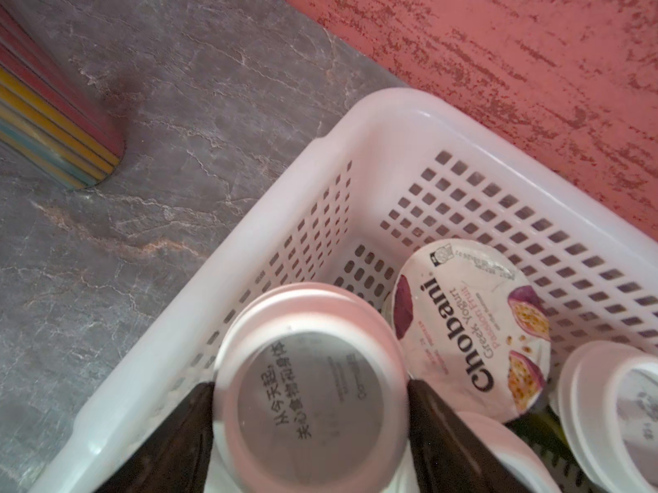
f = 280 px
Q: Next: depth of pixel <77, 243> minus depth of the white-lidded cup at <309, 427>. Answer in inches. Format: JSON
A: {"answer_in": 4.0}
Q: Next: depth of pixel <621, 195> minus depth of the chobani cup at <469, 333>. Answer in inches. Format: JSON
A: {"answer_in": 4.9}
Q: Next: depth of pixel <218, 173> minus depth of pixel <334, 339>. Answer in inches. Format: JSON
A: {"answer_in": 5.5}
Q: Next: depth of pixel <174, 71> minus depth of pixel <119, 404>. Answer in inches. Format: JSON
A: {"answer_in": 6.4}
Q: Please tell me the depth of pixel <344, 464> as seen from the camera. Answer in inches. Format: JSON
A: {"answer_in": 3.5}
